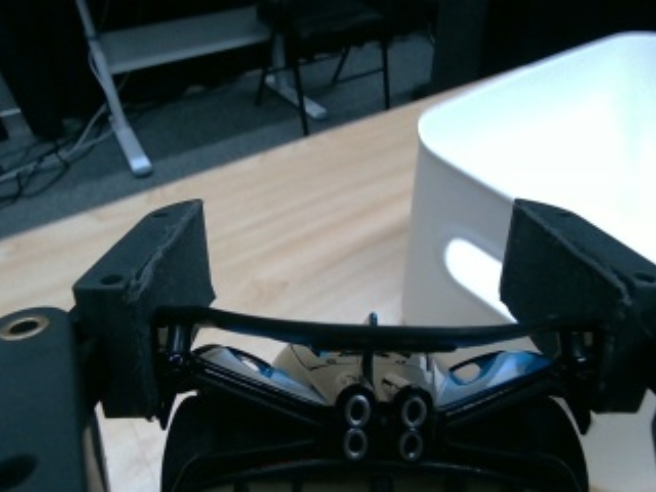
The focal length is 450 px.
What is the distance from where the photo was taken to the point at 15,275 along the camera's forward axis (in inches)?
13.83

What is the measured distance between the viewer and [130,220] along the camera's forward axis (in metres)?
0.402

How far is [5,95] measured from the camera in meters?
1.800

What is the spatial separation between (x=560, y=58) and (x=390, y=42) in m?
2.488

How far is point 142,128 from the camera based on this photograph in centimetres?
193.1

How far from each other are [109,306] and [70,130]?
2.184 metres

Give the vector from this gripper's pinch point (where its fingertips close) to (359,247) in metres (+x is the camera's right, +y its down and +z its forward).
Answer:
(0.021, 0.006, 0.263)

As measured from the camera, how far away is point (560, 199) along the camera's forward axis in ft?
1.269

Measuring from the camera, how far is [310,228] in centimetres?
39.0

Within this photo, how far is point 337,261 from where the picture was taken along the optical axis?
0.359m

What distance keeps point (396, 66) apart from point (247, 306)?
224.1 cm

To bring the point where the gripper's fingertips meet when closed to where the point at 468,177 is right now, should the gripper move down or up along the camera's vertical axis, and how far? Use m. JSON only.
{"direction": "up", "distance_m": 0.024}

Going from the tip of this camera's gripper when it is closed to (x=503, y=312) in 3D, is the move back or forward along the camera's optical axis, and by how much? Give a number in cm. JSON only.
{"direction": "forward", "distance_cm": 9.5}

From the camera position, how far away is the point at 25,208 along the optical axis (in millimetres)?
1534

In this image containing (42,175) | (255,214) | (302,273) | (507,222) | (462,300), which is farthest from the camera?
(42,175)

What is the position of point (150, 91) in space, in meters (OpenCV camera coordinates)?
(-0.814, -0.711, 2.045)

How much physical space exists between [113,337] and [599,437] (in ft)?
0.679

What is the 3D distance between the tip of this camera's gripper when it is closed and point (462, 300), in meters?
0.137

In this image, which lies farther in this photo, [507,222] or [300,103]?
[300,103]

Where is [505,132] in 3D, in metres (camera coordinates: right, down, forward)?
(0.115, -0.074, 0.286)

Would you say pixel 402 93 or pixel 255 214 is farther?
pixel 402 93

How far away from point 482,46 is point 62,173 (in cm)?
157.6

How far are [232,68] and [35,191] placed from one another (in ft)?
3.556

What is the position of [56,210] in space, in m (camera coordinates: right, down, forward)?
(-0.931, -0.123, 1.527)

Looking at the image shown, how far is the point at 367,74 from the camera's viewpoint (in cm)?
222.8

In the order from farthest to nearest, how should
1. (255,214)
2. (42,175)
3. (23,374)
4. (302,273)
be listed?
(42,175)
(255,214)
(302,273)
(23,374)

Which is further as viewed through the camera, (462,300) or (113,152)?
(113,152)
